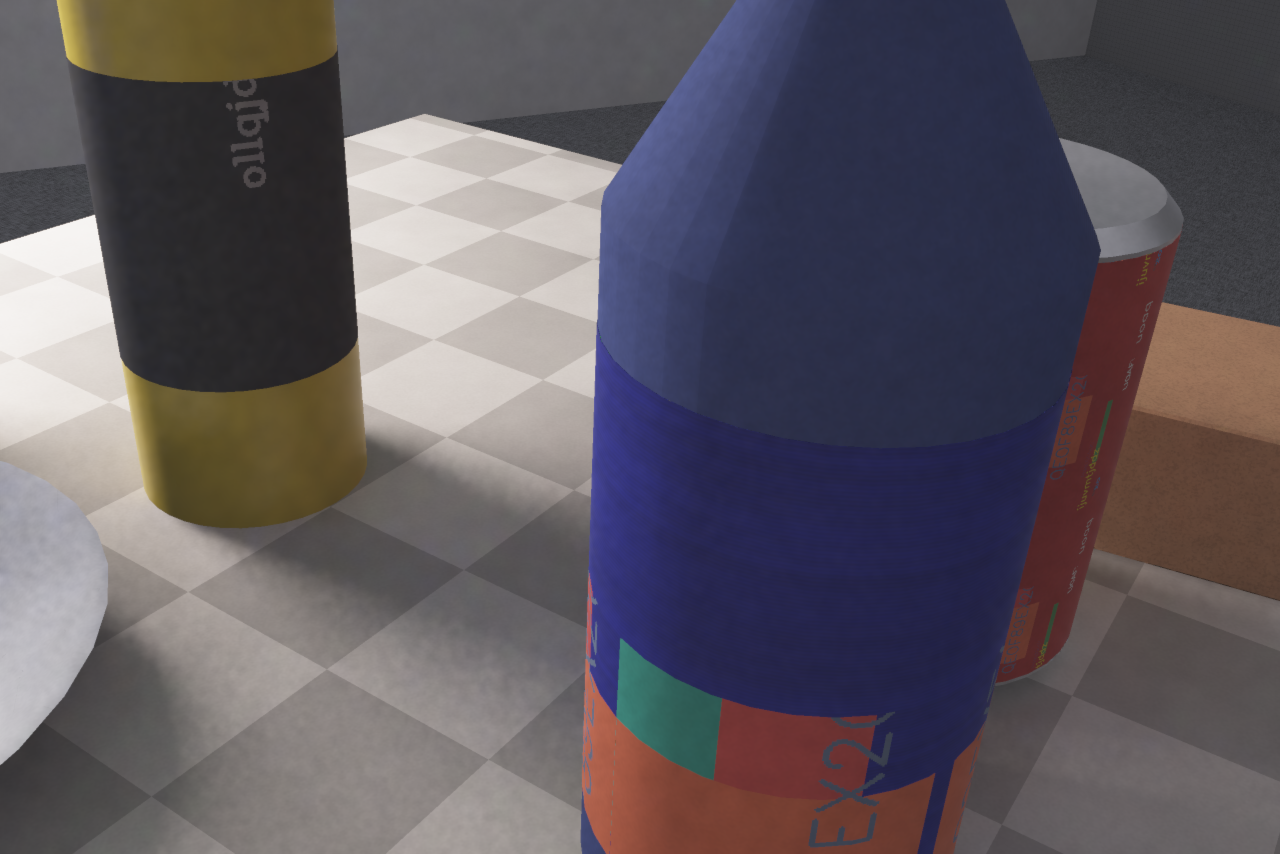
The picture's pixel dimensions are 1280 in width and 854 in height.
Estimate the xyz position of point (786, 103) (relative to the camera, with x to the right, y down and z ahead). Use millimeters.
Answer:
(18, -39, 152)

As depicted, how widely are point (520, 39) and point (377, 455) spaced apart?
2881mm

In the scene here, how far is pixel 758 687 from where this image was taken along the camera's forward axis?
179mm

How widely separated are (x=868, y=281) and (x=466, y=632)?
0.171m

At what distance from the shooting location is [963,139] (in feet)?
0.493

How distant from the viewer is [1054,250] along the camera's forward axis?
15.7 centimetres

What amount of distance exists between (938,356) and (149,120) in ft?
0.637

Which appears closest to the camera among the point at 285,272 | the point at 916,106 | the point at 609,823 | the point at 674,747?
the point at 916,106

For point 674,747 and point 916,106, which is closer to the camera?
point 916,106

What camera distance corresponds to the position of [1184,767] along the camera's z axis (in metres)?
0.264

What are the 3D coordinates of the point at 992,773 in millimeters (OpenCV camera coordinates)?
(73, 72, 260)

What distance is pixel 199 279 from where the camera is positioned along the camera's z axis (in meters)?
0.289

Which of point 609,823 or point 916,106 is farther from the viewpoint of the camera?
point 609,823

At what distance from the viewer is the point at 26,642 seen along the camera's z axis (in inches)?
10.29

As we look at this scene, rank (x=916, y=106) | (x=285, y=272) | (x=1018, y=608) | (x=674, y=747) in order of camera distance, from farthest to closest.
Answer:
(x=285, y=272)
(x=1018, y=608)
(x=674, y=747)
(x=916, y=106)

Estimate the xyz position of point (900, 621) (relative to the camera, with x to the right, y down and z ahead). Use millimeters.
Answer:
(36, 27, 172)

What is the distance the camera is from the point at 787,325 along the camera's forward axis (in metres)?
0.151

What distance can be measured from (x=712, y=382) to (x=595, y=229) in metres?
0.369

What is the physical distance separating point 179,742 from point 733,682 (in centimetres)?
13.6

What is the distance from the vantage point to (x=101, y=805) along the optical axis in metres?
0.242

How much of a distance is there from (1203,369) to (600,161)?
0.334 m

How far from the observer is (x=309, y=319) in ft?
1.004
